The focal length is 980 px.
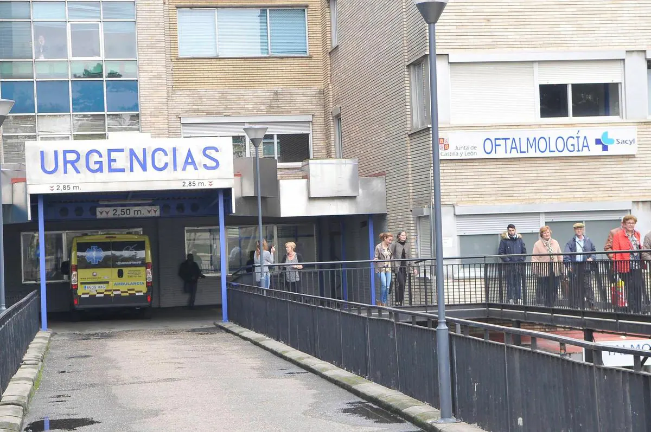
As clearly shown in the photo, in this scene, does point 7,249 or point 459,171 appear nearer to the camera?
point 459,171

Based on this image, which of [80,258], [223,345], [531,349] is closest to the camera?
[531,349]

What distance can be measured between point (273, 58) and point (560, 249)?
13.9 meters

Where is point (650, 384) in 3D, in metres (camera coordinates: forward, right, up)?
(5.93, 1.96, -1.01)

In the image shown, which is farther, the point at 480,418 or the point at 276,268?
the point at 276,268

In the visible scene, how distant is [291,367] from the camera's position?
14414 millimetres

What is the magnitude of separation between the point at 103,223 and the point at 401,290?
15.5 m

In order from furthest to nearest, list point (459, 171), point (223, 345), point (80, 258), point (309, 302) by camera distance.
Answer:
point (80, 258) → point (459, 171) → point (223, 345) → point (309, 302)

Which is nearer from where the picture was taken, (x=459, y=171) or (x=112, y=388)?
(x=112, y=388)

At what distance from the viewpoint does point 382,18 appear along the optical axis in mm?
24859

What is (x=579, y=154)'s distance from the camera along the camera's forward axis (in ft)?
72.3

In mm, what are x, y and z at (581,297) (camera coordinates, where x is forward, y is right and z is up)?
(15859, 4125, -1312)

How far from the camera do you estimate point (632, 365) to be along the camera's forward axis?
6184mm

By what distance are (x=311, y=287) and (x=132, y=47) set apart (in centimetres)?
1512

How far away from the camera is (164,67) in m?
30.8

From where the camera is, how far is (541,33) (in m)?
22.2

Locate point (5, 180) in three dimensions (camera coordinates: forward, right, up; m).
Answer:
(23.52, -7.66, 0.84)

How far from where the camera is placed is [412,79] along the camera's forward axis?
23.1m

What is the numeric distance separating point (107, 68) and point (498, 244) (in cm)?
1437

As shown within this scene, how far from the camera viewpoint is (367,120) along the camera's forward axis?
26812mm

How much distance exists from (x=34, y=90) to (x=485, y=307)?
54.8ft

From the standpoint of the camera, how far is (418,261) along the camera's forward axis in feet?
64.6

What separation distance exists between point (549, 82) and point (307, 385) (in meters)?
12.3
